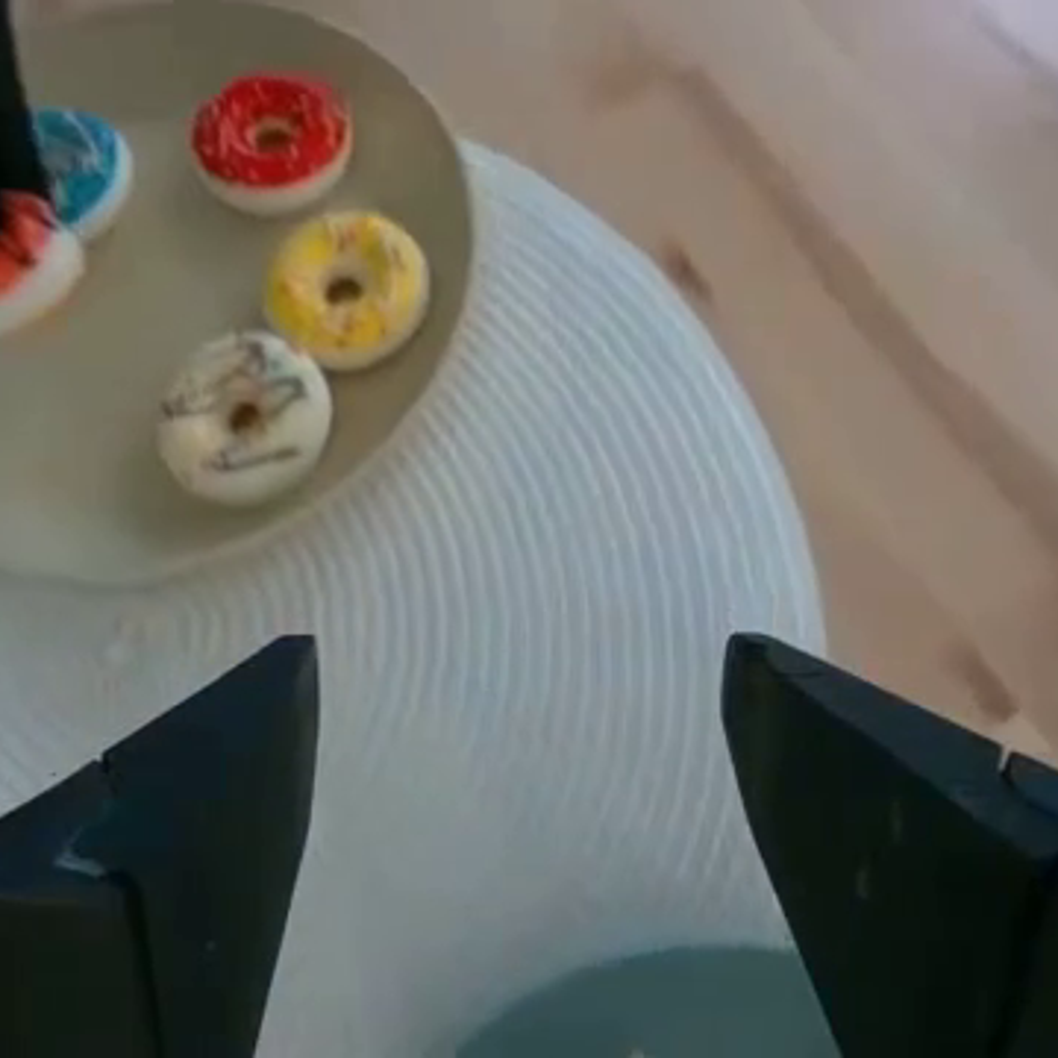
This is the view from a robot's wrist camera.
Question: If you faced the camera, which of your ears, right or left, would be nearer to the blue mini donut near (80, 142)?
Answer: Right.

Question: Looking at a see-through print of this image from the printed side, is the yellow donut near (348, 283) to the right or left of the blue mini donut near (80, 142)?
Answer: Right.

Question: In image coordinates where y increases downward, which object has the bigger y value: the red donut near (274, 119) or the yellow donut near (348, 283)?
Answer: The yellow donut.

